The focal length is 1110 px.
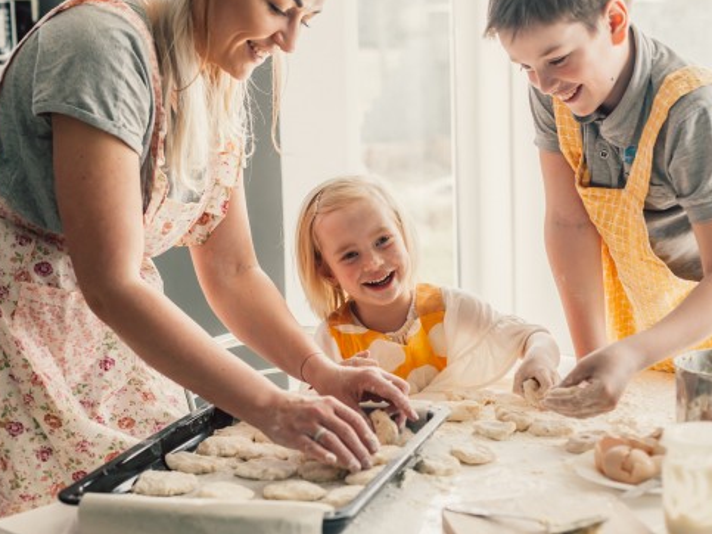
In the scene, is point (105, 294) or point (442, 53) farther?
point (442, 53)

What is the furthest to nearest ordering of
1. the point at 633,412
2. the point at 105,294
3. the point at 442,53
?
the point at 442,53 → the point at 633,412 → the point at 105,294

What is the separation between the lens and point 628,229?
5.48ft

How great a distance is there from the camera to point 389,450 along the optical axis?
128 centimetres

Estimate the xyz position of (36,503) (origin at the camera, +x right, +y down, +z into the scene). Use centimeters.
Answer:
(-40, 30, 141)

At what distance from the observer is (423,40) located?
314 centimetres

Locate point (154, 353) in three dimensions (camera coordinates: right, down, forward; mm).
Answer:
(-224, 95, 1234)

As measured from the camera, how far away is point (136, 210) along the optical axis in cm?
127

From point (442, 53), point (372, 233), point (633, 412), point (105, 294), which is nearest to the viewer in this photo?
point (105, 294)

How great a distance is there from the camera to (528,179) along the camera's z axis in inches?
119

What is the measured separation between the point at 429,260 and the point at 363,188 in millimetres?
1367

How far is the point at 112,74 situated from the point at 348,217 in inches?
25.8

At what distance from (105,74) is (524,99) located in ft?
6.10

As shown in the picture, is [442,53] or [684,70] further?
[442,53]

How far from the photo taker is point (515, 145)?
3.03 meters

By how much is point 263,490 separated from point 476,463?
0.25m

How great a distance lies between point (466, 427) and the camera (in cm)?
142

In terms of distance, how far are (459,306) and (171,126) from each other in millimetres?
659

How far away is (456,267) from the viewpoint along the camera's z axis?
3.21 metres

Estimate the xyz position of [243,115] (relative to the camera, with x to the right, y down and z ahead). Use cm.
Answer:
(-17, -23, 172)

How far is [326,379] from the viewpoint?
59.2 inches

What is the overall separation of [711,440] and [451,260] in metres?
2.26
